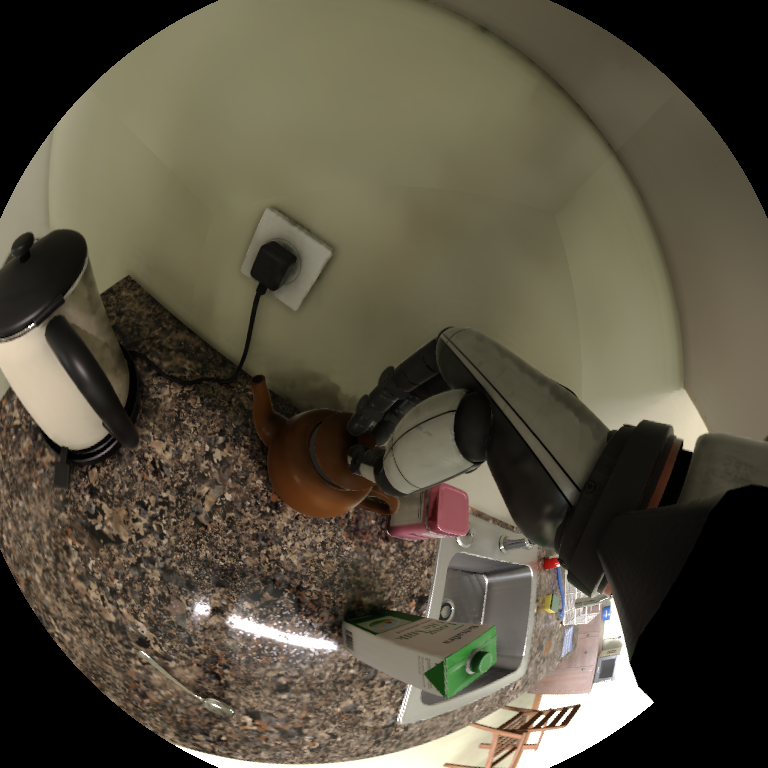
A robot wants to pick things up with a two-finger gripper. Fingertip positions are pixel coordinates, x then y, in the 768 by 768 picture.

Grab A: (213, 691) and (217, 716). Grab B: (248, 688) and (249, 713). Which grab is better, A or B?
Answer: A

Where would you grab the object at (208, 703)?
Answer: [[208, 712], [225, 695]]

